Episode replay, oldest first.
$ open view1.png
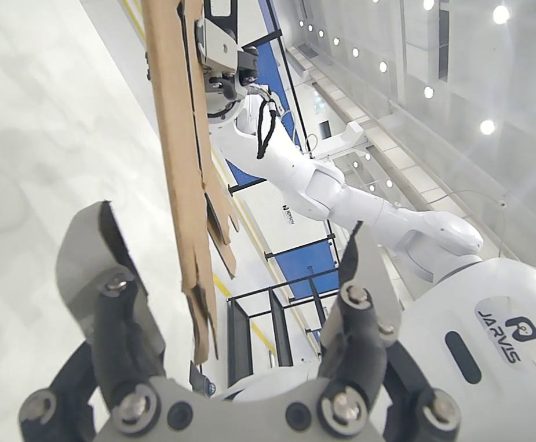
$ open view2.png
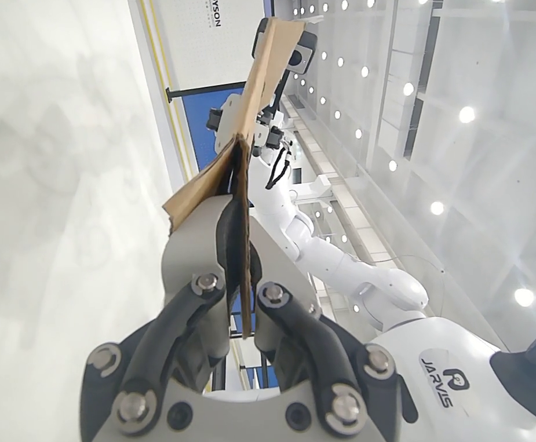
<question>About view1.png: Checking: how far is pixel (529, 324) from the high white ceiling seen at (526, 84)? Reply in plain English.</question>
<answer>3.81 metres</answer>
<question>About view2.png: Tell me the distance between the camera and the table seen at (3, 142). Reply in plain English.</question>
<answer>Its depth is about 0.20 metres.</answer>
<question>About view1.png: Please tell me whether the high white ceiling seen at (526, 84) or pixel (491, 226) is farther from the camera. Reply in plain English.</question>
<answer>The more distant is pixel (491, 226).</answer>
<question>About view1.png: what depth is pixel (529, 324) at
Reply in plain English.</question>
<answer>0.35 metres.</answer>
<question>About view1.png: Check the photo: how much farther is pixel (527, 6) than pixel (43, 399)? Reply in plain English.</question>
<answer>That's about 2.46 metres.</answer>
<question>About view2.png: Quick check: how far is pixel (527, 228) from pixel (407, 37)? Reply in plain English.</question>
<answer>They're about 3.18 metres apart.</answer>
